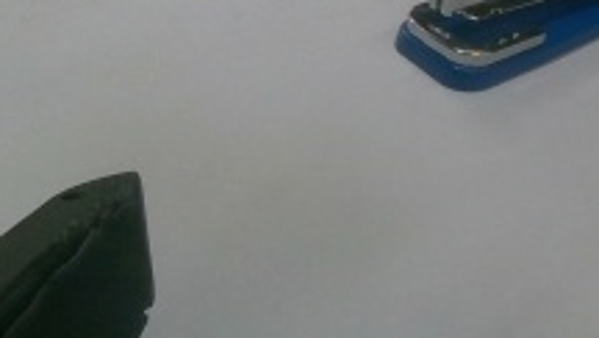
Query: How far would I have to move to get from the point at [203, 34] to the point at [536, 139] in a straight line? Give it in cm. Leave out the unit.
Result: 16.9
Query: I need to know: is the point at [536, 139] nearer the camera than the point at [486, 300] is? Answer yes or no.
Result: no
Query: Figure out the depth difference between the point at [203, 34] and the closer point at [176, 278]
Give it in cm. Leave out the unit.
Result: 10.9
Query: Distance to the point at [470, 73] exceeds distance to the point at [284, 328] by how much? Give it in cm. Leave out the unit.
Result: 7.4
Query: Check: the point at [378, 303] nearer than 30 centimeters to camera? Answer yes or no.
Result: yes
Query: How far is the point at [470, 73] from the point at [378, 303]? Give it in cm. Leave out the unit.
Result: 11.9
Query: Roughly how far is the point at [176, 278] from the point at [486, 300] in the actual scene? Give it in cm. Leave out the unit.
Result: 9.7
